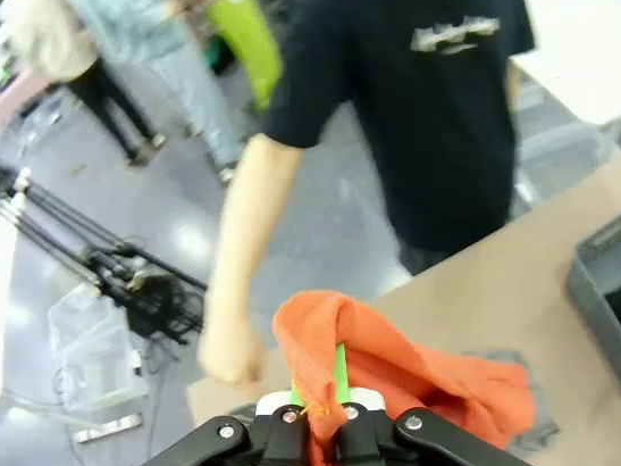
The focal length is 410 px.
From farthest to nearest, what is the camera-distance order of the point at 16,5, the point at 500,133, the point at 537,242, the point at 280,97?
the point at 16,5 → the point at 537,242 → the point at 500,133 → the point at 280,97

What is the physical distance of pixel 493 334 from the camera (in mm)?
692

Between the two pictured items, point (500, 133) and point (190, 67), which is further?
point (190, 67)

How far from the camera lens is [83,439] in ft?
5.926

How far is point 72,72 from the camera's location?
6.935 feet

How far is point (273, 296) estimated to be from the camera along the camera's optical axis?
6.296 feet

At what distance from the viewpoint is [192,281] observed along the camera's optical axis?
1766 mm

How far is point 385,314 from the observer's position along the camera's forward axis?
787 millimetres

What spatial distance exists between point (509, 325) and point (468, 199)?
0.252m

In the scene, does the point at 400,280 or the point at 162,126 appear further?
the point at 162,126

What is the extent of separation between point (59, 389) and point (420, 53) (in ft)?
8.531

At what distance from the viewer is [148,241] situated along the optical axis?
2.391m

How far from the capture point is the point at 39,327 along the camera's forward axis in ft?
7.903

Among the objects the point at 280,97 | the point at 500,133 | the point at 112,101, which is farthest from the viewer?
the point at 112,101

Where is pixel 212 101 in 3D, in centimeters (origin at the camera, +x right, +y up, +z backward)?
(-48.6, 65.9, -195.9)

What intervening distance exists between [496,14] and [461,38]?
3.06 inches

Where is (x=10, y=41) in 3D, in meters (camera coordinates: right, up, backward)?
(-1.771, 1.153, -1.786)

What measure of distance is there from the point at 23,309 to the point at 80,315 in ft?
2.680

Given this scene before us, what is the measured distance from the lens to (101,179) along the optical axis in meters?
2.911

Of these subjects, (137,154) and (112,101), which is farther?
(137,154)

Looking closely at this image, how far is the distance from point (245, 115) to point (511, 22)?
7.504 feet

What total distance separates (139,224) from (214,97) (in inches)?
40.94

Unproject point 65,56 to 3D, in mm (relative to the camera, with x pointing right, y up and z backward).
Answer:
(-1468, 1074, -2012)
